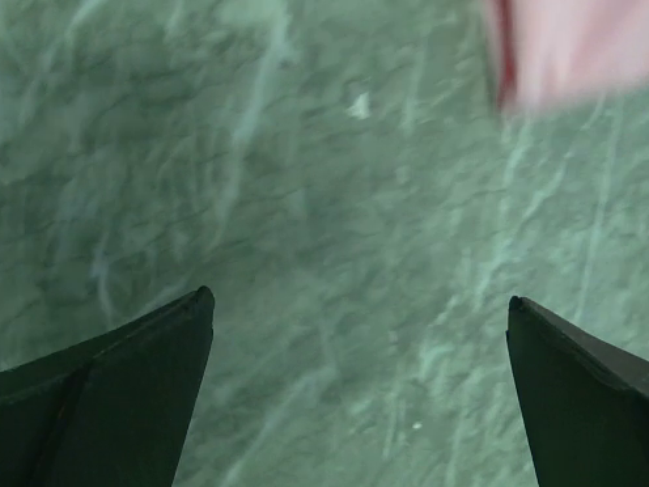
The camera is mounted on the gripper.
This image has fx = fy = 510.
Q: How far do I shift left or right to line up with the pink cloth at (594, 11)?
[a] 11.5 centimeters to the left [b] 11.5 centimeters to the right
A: [b] 11.5 centimeters to the right
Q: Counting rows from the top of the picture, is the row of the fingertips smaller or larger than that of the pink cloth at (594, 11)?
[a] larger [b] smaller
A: [a] larger
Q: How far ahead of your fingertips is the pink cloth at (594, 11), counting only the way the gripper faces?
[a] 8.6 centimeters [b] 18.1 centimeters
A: [b] 18.1 centimeters
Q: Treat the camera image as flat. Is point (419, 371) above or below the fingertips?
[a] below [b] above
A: [a] below
